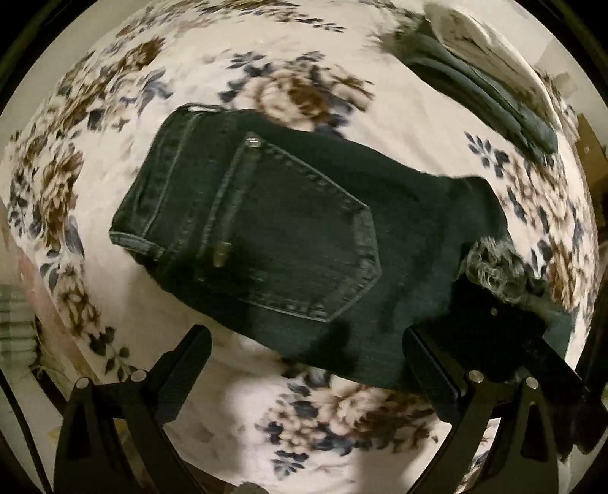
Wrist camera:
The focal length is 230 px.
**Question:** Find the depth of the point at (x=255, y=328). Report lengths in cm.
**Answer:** That's 16.3 cm.

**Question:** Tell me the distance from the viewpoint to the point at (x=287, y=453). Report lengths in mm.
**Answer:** That's 159 mm.

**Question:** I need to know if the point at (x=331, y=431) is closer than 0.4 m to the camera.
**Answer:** yep

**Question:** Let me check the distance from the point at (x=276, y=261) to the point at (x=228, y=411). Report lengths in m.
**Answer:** Looks like 0.132 m.

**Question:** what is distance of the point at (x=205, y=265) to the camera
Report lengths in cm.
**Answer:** I'd say 15.6 cm.

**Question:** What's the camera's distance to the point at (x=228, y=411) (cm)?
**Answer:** I'd say 15.5 cm.

